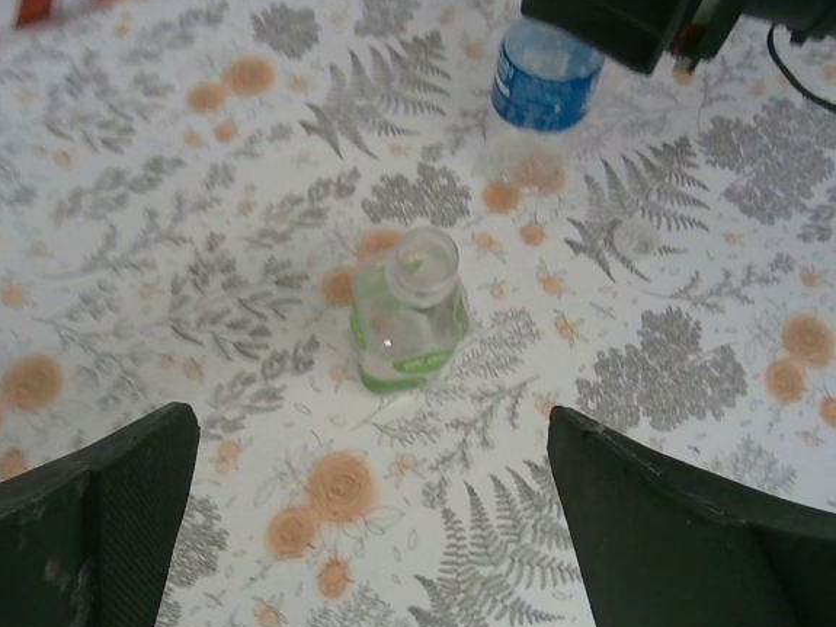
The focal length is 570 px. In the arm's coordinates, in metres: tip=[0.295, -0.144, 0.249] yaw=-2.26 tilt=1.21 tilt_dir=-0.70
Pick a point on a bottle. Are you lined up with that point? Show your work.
Bottle: at (410, 300)
Going straight down, the gripper lands at: (358, 496)
Gap right in the image ≈ 0.021 m
Gap up in the image ≈ 0.077 m
Image right, in the arm's axes = (cos(yaw), sin(yaw)) = (cos(-2.26), sin(-2.26)) = (-0.636, -0.772)
Image up, in the arm's axes = (-sin(yaw), cos(yaw)) = (0.772, -0.636)
Move = gap right × image right + gap up × image up = 0.021 × (-0.636, -0.772) + 0.077 × (0.772, -0.636) = (0.046, -0.065) m
New position = tip + move = (0.295, -0.144) + (0.046, -0.065) = (0.341, -0.209) m
Length of the move = √(0.046² + (-0.065)²) = 0.080 m
Lined up (within 0.02 m)? 0.080 ≥ 0.02, so no
